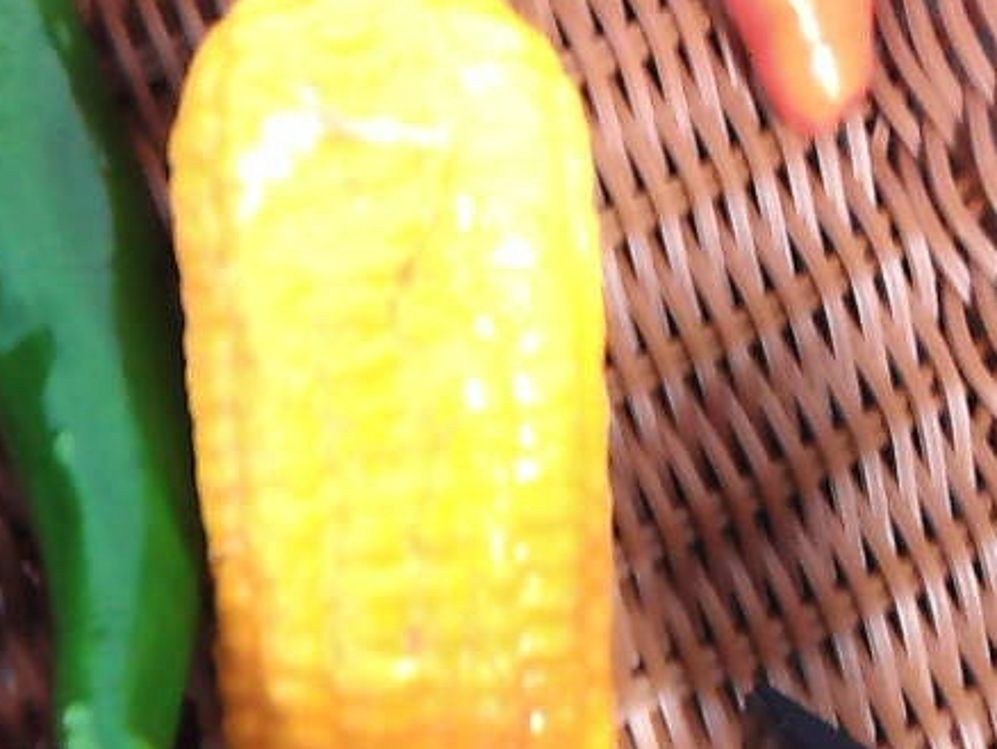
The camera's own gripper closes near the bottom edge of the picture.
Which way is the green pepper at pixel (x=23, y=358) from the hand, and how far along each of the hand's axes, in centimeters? It's 5.1 cm to the left, 4.2 cm up and 0.7 cm forward.
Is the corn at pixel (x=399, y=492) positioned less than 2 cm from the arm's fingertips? No.
